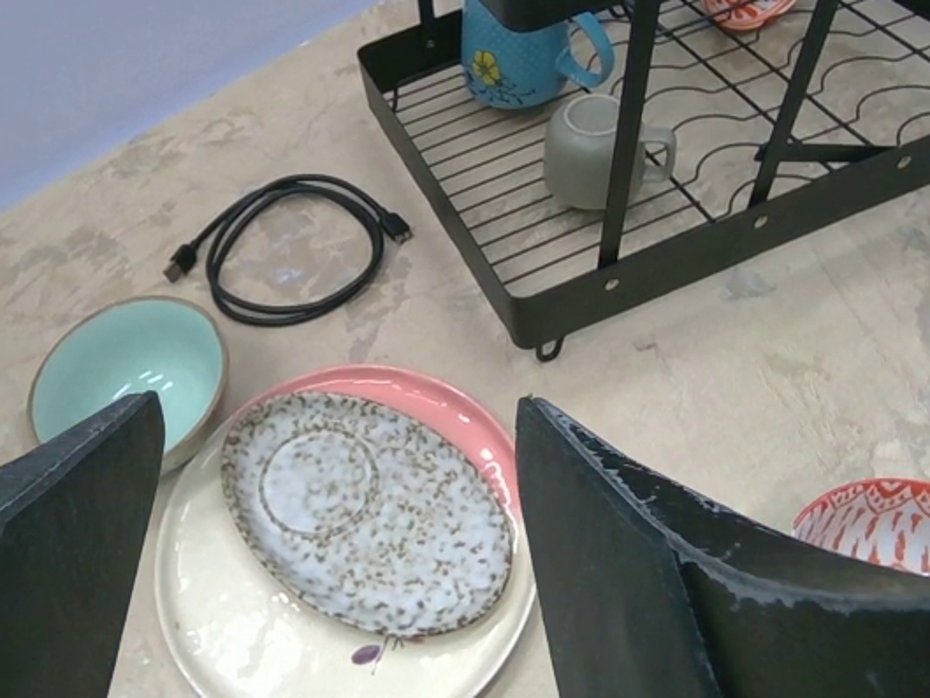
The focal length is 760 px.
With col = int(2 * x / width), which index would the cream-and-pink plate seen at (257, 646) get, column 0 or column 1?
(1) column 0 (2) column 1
(1) column 0
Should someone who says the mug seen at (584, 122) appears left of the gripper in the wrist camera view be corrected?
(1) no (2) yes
(2) yes
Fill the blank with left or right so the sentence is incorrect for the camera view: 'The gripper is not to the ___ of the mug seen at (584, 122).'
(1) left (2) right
(1) left
